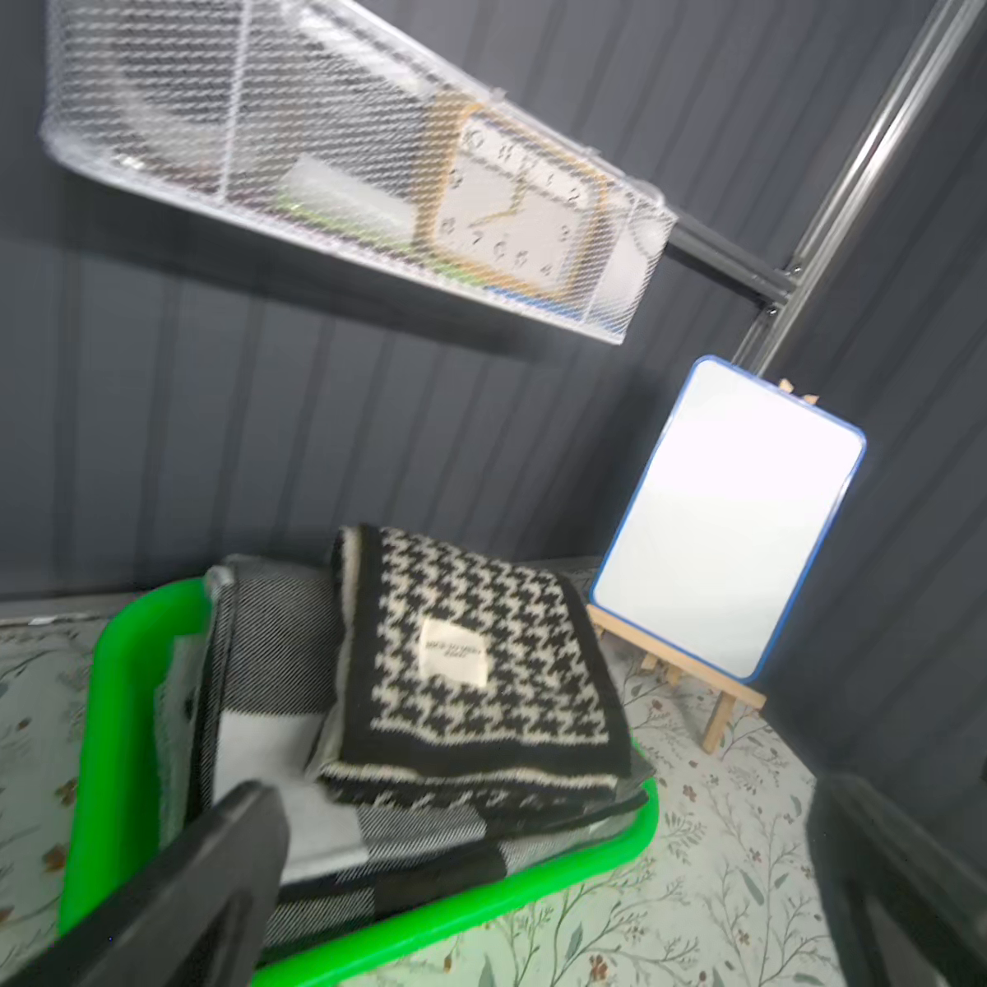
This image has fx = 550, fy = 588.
Operator: Along the approach axis only, how far from the fingertips to the basket at pixel (275, 114)?
Robot: 27.8 cm
Operator: Can you confirm the basket at pixel (275, 114) lies to the right of the end effector? True or false?
Robot: false
Operator: The basket at pixel (275, 114): how far above or below the gripper axis, as the wrist camera sees it?
Robot: up 12.2 cm
